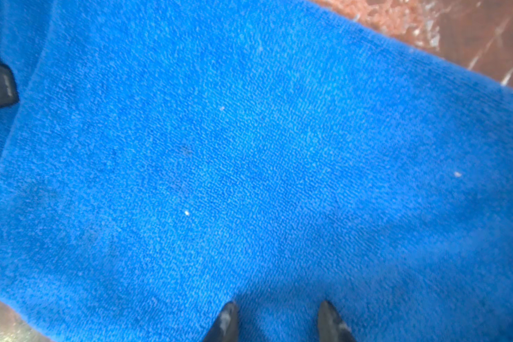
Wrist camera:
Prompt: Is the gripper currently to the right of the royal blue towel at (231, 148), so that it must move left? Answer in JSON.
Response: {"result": true}

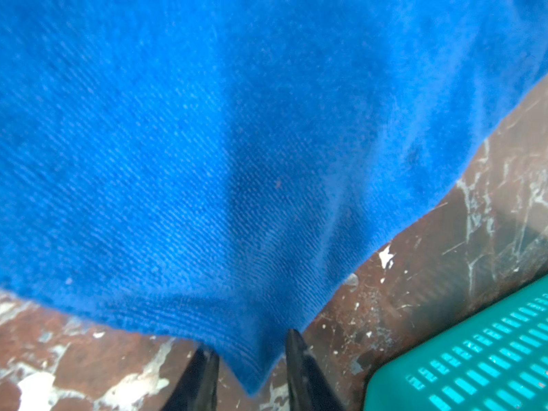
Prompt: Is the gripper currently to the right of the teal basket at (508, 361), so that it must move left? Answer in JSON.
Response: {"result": false}

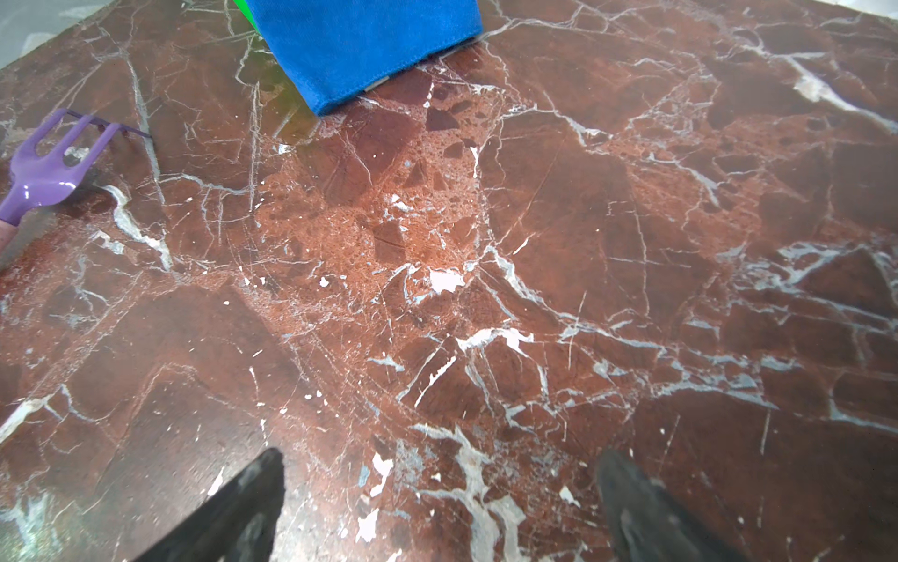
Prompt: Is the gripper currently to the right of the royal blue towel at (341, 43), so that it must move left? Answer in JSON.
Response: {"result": true}

